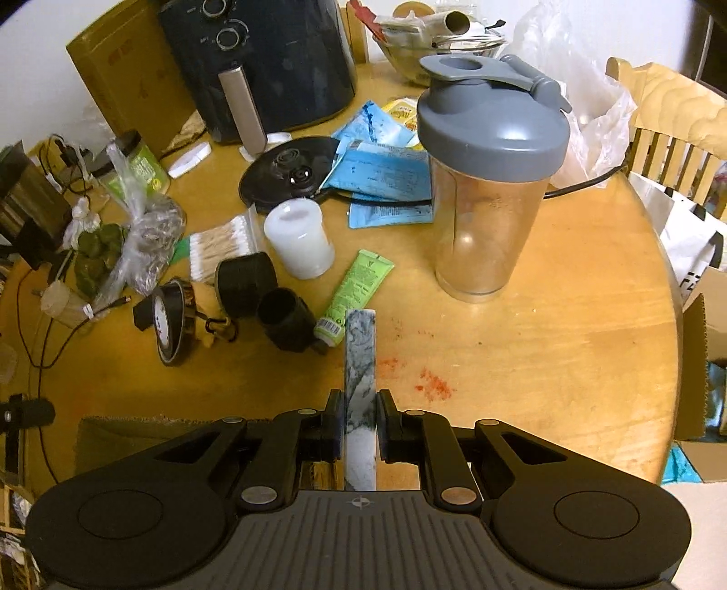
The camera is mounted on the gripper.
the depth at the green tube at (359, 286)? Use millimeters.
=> Estimated at 296mm.
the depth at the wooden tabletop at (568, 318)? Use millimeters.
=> Estimated at 273mm.
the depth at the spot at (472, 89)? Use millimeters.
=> Estimated at 132mm.
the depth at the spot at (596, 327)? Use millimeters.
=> Estimated at 263mm.
